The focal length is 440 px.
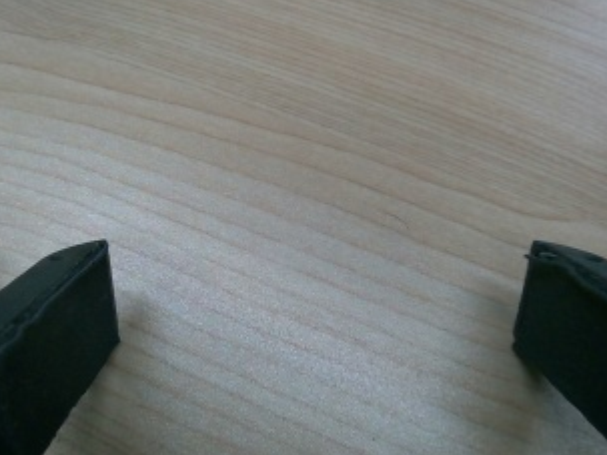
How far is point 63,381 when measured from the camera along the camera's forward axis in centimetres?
6.3

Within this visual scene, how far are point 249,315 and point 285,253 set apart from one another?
0.057ft

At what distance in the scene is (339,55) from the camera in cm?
13.7

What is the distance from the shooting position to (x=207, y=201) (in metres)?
0.111

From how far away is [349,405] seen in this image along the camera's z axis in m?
0.090

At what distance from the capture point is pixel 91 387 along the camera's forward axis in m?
0.089

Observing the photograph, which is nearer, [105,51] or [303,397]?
[303,397]

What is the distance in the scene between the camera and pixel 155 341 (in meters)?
0.094

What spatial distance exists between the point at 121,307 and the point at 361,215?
0.203 ft

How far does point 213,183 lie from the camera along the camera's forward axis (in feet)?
0.373

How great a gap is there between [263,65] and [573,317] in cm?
10.6

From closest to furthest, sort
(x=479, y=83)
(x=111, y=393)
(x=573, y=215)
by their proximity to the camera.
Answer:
(x=111, y=393) < (x=573, y=215) < (x=479, y=83)

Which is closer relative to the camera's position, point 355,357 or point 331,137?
point 355,357

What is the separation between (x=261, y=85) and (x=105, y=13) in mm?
63

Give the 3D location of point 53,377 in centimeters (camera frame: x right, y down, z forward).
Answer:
(-3.6, 2.2, 6.1)

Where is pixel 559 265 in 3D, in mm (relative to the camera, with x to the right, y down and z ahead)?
(43, 6, 76)

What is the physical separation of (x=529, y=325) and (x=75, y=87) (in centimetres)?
13.4

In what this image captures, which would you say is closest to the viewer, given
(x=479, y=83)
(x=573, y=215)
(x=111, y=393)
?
(x=111, y=393)

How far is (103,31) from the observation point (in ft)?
0.456

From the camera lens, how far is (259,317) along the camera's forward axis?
3.85 inches

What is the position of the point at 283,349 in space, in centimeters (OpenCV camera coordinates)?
(-0.5, 2.7, 9.5)
